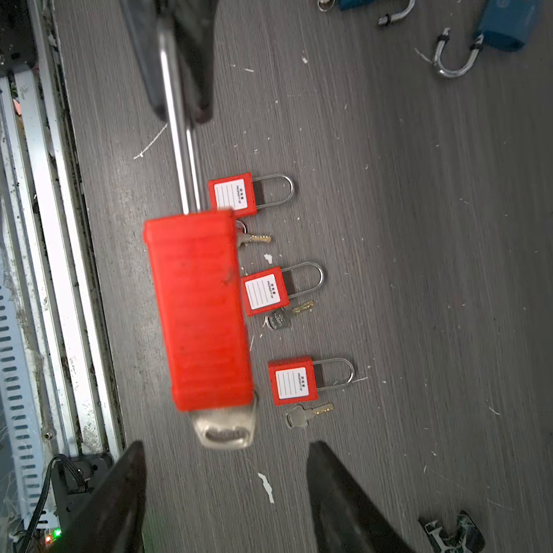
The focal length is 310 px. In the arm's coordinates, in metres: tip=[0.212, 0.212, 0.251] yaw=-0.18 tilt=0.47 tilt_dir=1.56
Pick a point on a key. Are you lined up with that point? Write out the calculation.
Key: at (223, 429)
Spot straight below the gripper: (248, 326)
Error right in the picture ~ 0.000 m
Error up in the picture ~ 0.014 m, ignoring height (the point only appears below the landing spot because of the viewpoint)
Picture right, in the arm's axes = (cos(yaw), sin(yaw)) = (cos(-0.18), sin(-0.18)) = (0.984, -0.179)
Picture up, in the arm's axes = (-sin(yaw), cos(yaw)) = (0.179, 0.984)
Move = error right * picture right + error up * picture up = 0.000 * (0.984, -0.179) + 0.014 * (0.179, 0.984) = (0.003, 0.014) m
New position = tip + move = (0.212, 0.212) + (0.003, 0.014) = (0.215, 0.226) m
Distance to move = sqrt(0.003**2 + 0.014**2) = 0.014 m
Lined up (within 0.02 m)? 0.014 < 0.02, so yes
